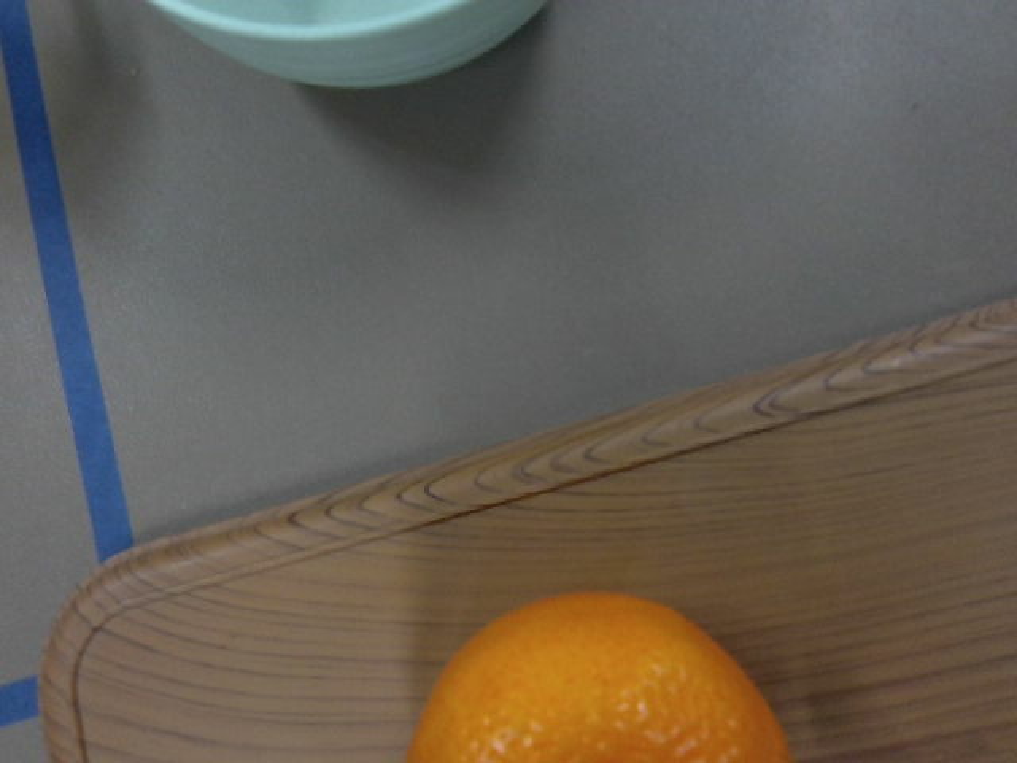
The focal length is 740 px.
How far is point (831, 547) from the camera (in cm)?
17.0
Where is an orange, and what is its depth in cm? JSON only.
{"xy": [577, 676], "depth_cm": 12.4}
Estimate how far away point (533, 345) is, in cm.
19.4
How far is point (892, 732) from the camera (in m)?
0.163
